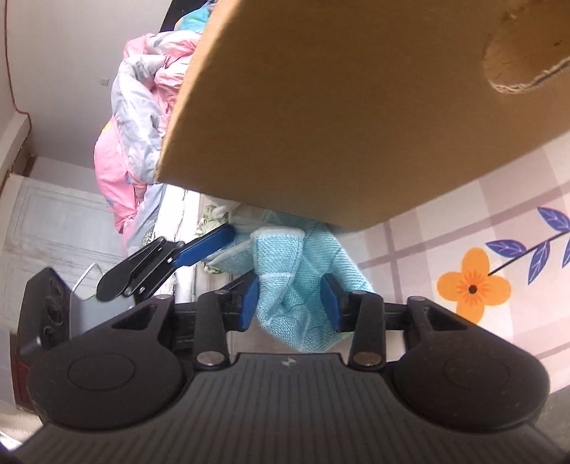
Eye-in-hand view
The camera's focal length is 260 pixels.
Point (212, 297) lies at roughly 8.9 centimeters from the camera.
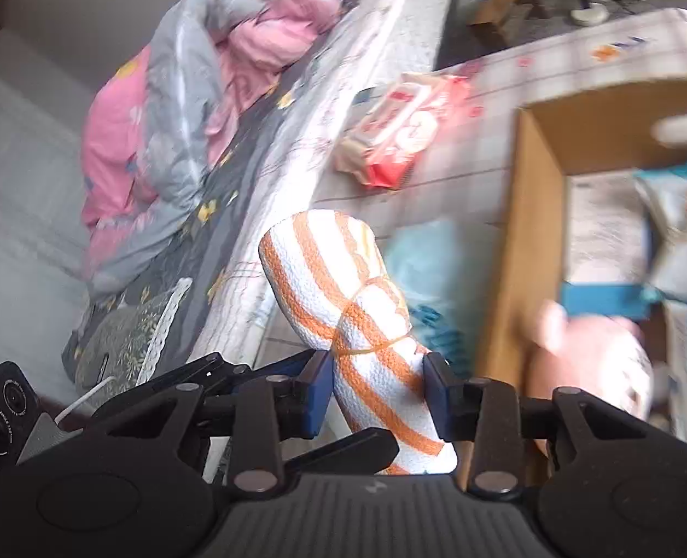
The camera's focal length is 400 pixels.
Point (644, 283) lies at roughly 24.0 centimeters from the camera.
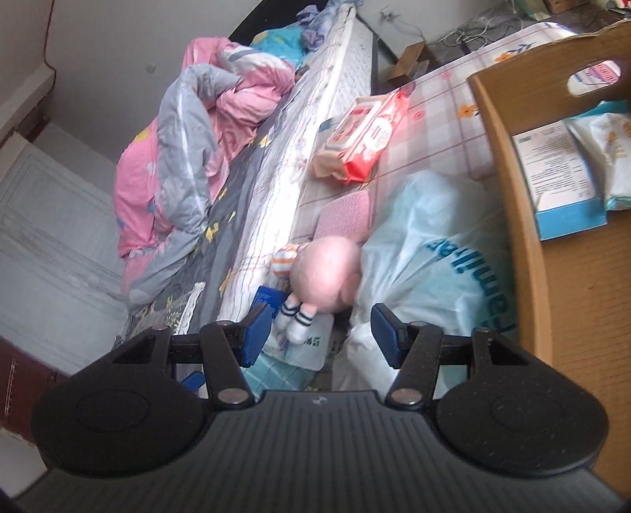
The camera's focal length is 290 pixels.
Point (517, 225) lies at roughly 14.1 centimeters from the camera.
